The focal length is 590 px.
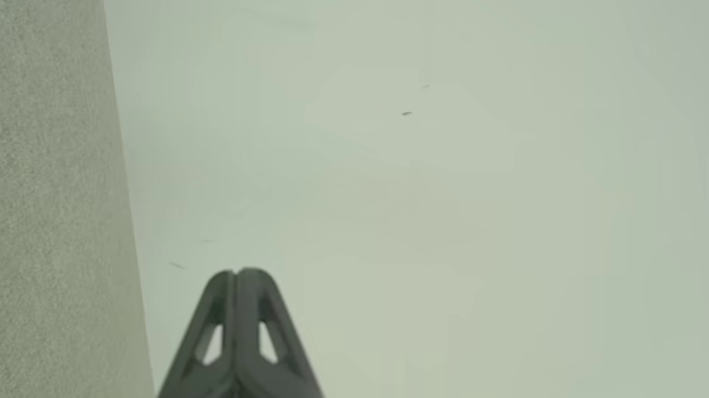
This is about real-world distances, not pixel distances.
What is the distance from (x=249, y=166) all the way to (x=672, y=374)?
0.502 metres

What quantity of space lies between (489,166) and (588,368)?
0.251 meters

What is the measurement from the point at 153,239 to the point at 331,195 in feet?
0.636

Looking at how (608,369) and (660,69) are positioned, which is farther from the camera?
(608,369)

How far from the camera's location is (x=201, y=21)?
1.742 ft

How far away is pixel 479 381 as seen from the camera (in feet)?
2.155

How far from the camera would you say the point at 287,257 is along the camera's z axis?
61.9 centimetres

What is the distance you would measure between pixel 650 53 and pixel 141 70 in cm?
45.2

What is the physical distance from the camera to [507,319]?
638mm

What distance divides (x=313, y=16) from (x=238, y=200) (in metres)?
0.188

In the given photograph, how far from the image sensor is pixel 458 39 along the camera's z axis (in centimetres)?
57.4

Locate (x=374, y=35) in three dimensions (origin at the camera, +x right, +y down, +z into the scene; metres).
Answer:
(0.016, -0.147, 0.563)

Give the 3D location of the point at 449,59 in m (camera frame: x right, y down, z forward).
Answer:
(0.084, -0.126, 0.579)

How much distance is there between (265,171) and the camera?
0.589m

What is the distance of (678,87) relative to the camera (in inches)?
22.96

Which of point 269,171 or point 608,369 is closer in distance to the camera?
point 269,171

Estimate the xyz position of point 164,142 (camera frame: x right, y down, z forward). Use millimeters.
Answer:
(-186, -58, 562)

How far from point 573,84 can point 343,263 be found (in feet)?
0.888

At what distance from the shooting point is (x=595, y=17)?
0.579m

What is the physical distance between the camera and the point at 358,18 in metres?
0.556

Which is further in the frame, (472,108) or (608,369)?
(608,369)
